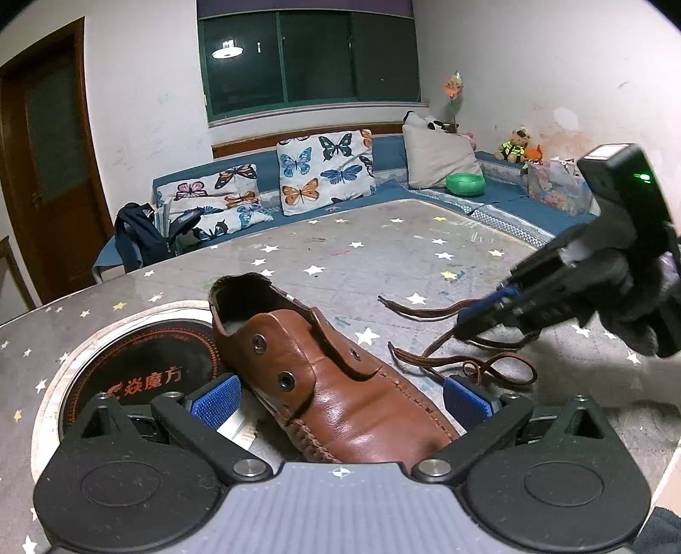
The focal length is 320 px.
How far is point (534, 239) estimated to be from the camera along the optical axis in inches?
49.60

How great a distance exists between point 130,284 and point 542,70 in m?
2.458

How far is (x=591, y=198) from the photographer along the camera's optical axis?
1415 millimetres

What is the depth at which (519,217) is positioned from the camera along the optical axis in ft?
4.697

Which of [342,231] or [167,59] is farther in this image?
[167,59]

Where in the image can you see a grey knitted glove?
[645, 307]

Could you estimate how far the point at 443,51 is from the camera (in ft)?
6.794

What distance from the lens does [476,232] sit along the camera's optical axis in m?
0.527

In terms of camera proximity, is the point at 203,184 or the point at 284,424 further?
the point at 203,184

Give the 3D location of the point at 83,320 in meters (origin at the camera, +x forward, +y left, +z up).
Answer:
(0.392, 0.427, -0.033)

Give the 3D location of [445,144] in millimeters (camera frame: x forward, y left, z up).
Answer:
(2013, -745, 1128)

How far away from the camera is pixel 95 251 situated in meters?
1.791

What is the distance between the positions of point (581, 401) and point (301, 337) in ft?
0.507

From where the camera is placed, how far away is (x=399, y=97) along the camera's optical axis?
256.9 centimetres

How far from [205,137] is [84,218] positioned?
1.087 m

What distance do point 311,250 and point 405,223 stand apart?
196 mm

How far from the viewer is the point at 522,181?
177.1 cm

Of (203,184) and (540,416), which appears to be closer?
(540,416)
